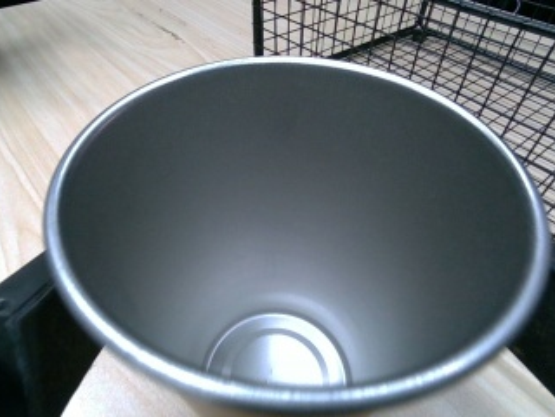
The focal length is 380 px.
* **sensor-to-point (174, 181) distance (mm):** 91
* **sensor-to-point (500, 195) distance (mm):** 65
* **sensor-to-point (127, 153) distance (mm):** 76
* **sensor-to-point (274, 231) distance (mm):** 123
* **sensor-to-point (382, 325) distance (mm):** 104
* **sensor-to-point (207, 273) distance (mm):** 116
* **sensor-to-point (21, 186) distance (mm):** 220
